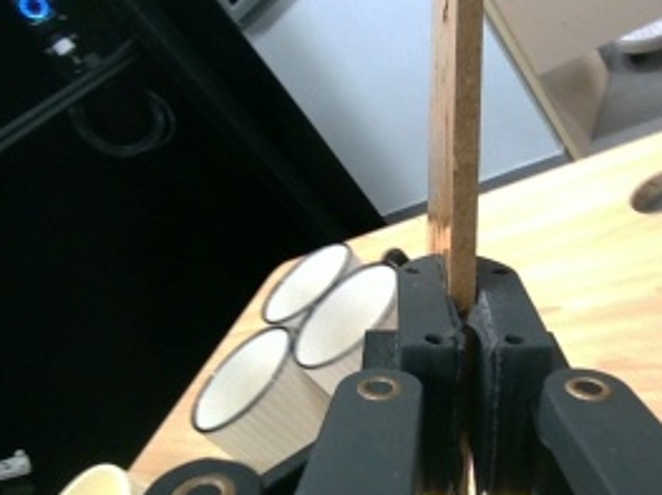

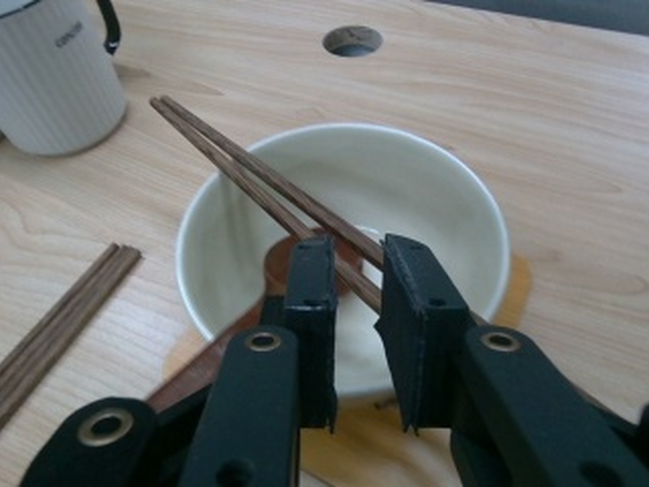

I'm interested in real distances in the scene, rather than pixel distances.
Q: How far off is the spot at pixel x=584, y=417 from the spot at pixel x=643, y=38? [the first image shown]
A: Straight-line distance, the spot at pixel x=643, y=38 to the spot at pixel x=584, y=417: 2.05 m.
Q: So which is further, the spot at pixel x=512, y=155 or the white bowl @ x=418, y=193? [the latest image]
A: Between the spot at pixel x=512, y=155 and the white bowl @ x=418, y=193, the more distant from the lens is the spot at pixel x=512, y=155.
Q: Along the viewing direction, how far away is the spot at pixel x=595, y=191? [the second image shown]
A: Along the camera's viewing axis, the spot at pixel x=595, y=191 is 0.26 m out.
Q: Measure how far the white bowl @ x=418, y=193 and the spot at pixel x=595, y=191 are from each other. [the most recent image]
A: As the crow flies, the white bowl @ x=418, y=193 to the spot at pixel x=595, y=191 is 0.13 m.
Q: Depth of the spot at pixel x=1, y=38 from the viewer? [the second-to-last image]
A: The camera sees the spot at pixel x=1, y=38 at a depth of 1.47 m.
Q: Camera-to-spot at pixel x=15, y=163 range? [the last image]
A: The z-distance from the camera to the spot at pixel x=15, y=163 is 0.30 m.
